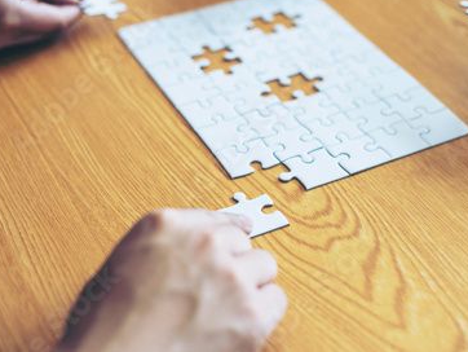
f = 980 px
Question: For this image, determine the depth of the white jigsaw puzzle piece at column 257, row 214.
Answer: approximately 44.9 cm

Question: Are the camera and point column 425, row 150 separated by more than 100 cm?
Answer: no

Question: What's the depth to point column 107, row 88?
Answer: approximately 51.8 cm

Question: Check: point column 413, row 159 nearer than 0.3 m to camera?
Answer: no

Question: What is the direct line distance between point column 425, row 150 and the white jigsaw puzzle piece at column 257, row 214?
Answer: approximately 9.6 cm

